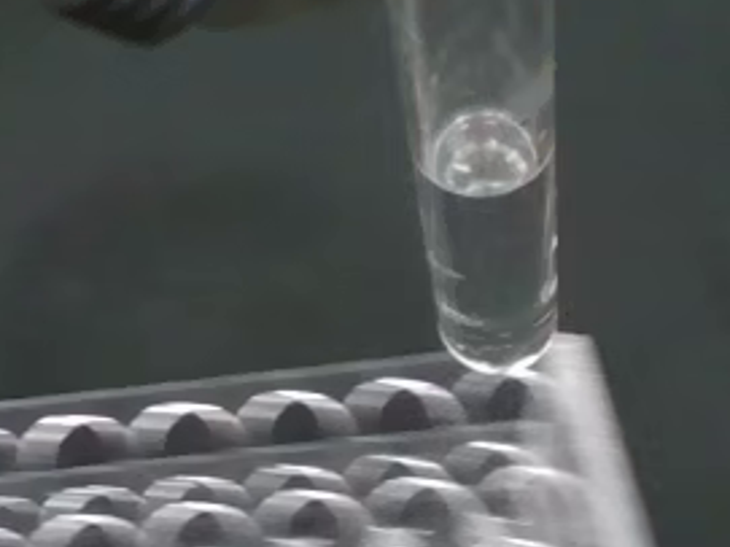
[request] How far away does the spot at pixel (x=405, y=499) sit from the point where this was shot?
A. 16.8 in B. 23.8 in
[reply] A
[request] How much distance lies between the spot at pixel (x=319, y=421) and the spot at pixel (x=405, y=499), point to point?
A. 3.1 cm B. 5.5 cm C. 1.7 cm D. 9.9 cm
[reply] A
